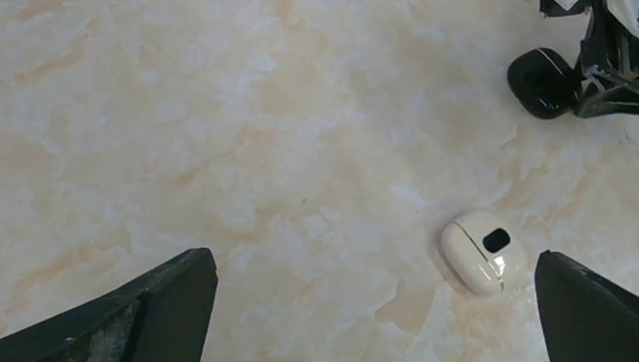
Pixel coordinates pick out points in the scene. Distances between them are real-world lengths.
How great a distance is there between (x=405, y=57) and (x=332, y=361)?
0.742 feet

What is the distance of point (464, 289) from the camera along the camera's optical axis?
1.168ft

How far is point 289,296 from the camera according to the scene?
35.5 centimetres

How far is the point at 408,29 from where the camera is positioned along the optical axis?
1.416ft

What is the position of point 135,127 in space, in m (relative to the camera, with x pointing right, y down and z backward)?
(-0.126, -0.036, -0.400)

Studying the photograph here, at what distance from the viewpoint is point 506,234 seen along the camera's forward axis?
0.346 m

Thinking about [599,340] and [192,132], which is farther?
[192,132]

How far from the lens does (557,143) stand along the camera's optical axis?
0.396 m

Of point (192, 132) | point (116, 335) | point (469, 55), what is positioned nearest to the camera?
point (116, 335)

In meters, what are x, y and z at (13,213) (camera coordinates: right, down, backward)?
(-0.196, 0.021, -0.377)

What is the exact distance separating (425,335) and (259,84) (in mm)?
210

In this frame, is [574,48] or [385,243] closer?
[385,243]

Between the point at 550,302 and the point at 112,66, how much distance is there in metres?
0.369

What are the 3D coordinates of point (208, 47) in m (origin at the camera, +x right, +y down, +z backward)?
(-0.081, -0.098, -0.425)

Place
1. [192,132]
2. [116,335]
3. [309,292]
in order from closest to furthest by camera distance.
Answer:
[116,335] → [309,292] → [192,132]

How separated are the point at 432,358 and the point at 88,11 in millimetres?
351

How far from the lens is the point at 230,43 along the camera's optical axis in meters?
0.426

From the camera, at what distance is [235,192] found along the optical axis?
15.02 inches

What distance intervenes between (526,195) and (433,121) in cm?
8.5

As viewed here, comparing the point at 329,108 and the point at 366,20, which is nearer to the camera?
the point at 329,108

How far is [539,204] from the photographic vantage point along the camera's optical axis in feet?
1.241

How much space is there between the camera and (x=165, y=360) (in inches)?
4.68

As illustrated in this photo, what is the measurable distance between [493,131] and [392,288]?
0.454 feet
